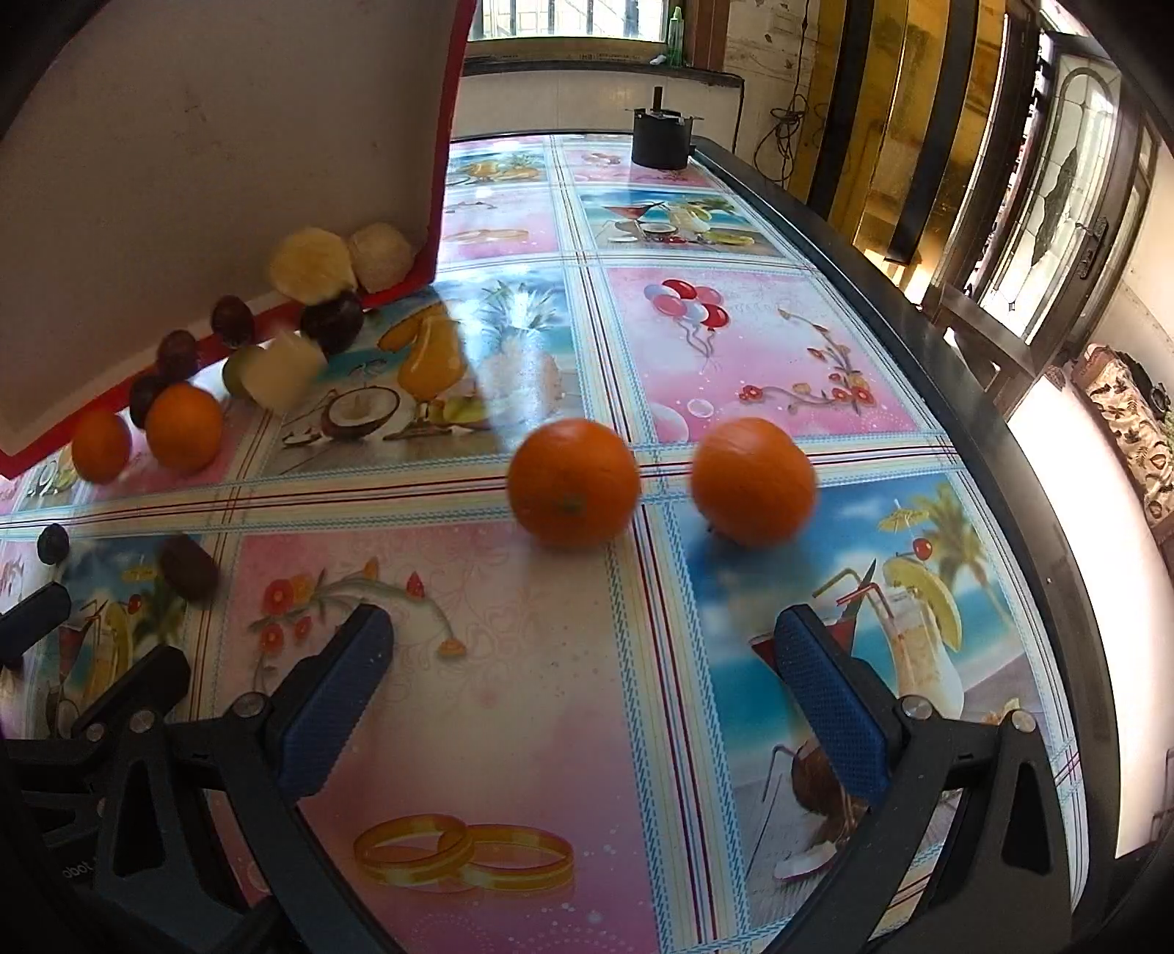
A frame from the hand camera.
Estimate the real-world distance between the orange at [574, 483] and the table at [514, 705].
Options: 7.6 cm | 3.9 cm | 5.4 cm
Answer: 5.4 cm
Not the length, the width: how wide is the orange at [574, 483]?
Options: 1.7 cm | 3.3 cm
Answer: 3.3 cm
